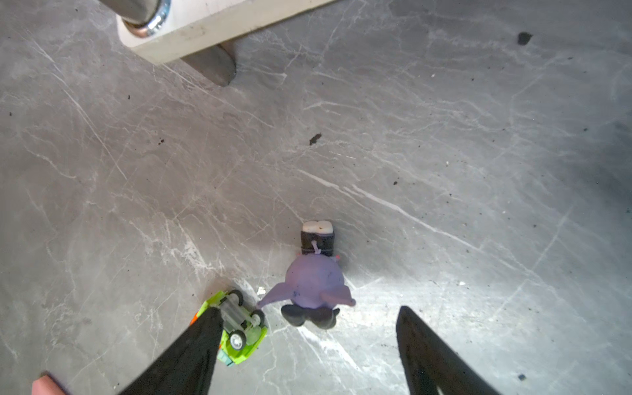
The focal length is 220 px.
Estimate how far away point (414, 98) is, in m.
0.142
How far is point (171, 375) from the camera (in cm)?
6.3
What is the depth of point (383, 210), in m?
0.148
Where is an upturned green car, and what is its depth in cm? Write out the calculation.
Position in the image: (239, 328)
Edge pixels: (214, 295), (252, 353)
Size in pixels = sqrt((252 - 214)^2 + (353 - 295)^2) = 69 px
True size ≈ 4.7 cm
Depth = focal length * true size / size in pixels = 220 * 4.7 / 69 = 15.0 cm
